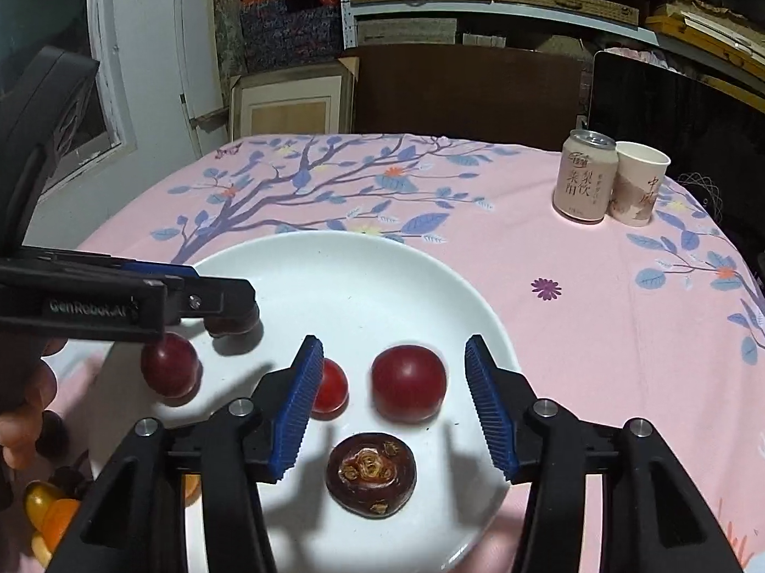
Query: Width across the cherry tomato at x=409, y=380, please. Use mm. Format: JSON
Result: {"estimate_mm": 36}
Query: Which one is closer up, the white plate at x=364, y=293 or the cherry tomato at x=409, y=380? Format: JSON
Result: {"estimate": "cherry tomato"}
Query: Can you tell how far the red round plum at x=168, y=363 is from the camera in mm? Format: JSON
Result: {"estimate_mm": 157}
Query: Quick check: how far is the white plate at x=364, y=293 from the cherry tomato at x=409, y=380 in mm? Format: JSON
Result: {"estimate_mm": 103}
